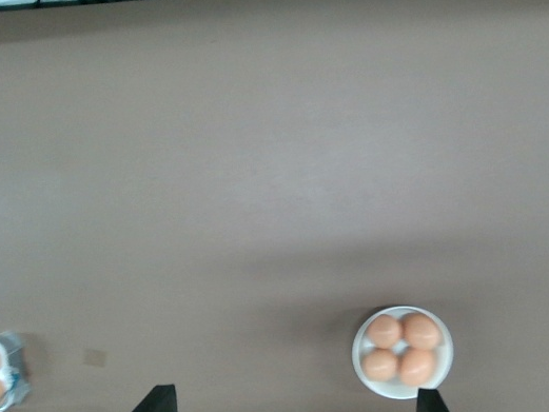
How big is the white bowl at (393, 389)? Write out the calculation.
True size ≈ 12.4 cm
Opposite edges: (352, 352), (452, 352)
Size in pixels = 452 − 352 = 100 px
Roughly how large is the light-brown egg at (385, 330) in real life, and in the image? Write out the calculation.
True size ≈ 4.0 cm
Opposite edges: (373, 343), (396, 320)
Size in pixels = √((396 − 373)² + (343 − 320)²) = 33 px
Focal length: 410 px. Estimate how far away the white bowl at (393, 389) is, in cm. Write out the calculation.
Depth = focal length × true size ÷ size in pixels = 410 × 12.4 ÷ 100 = 50.8 cm
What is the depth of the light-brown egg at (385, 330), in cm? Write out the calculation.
Depth = focal length × true size ÷ size in pixels = 410 × 4.0 ÷ 33 = 49.7 cm
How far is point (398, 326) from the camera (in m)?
0.502
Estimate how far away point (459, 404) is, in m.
0.554
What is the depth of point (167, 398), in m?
0.140
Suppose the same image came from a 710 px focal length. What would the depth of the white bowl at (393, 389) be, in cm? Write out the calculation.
Depth = focal length × true size ÷ size in pixels = 710 × 12.4 ÷ 100 = 88.0 cm
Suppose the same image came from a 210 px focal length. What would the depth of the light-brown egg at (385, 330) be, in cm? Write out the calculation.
Depth = focal length × true size ÷ size in pixels = 210 × 4.0 ÷ 33 = 25.5 cm
